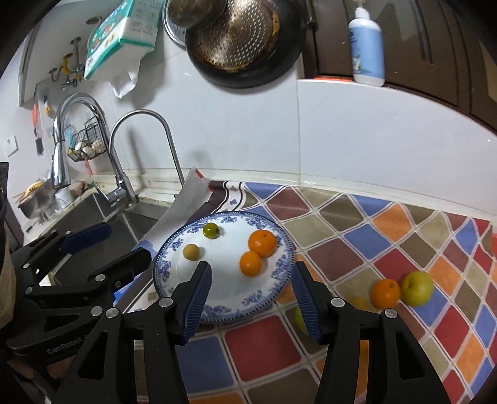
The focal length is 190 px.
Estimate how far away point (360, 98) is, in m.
0.238
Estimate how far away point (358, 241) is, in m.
0.286
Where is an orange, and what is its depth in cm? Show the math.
Pixel: (263, 241)
Edge pixels: (250, 235), (275, 250)
Apparent size = √((275 - 250)² + (250 - 235)²) = 29 px
Actual size ≈ 4.3 cm
Distance = focal length · actual size / apparent size = 190 · 4.3 / 29 = 28.2 cm
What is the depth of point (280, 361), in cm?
16.0
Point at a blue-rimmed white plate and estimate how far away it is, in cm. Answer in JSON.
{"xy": [235, 296], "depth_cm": 23.2}
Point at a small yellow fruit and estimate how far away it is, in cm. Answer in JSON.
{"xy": [190, 251], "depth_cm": 28.3}
